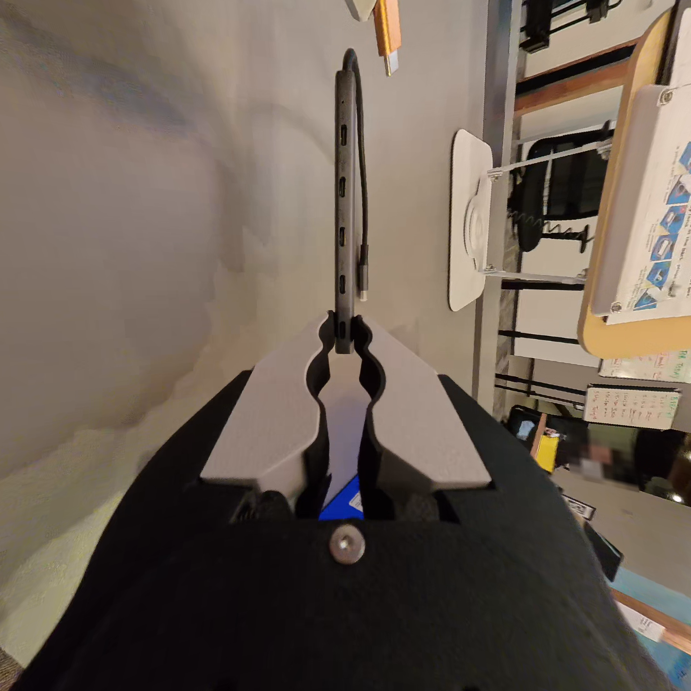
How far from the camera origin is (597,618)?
45 millimetres

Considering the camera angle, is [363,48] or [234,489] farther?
[363,48]

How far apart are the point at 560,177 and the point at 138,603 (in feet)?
7.934

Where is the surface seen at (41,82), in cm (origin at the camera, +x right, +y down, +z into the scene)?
(-10.0, -8.7, 9.5)

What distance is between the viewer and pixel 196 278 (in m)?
0.143

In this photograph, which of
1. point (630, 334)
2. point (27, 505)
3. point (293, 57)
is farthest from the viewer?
point (630, 334)

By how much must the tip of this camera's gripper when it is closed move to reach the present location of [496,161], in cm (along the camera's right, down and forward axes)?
(25.6, -29.7, 33.8)

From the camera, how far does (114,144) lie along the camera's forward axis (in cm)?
11.2

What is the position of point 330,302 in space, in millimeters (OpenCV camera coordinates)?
(-11, -33, 220)

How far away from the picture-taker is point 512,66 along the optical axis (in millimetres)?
483

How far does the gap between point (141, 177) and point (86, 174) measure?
19 millimetres

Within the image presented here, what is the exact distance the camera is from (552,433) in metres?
2.368

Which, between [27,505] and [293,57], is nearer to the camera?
[27,505]

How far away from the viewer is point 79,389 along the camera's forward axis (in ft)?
0.375

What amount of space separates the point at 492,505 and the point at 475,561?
0.049 ft

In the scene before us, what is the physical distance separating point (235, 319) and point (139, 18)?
0.406 feet

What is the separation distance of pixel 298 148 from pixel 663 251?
0.407 meters

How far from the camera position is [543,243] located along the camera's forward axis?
3.636m

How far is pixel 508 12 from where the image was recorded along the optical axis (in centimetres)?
42.7

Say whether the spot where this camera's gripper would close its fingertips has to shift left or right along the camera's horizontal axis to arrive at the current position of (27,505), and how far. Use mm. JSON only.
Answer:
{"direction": "left", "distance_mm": 118}

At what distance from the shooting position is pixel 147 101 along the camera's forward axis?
0.386ft

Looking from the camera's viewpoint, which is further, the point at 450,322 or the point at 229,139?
the point at 450,322

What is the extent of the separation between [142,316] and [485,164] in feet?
1.645

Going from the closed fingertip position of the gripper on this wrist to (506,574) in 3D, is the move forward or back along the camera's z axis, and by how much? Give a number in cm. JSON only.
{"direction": "back", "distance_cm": 10.6}

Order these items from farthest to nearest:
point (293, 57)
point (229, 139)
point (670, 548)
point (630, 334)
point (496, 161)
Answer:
1. point (670, 548)
2. point (496, 161)
3. point (630, 334)
4. point (293, 57)
5. point (229, 139)

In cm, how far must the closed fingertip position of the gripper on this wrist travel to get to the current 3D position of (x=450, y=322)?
31.9

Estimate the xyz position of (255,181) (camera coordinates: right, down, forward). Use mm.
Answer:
(-49, -90, 159)
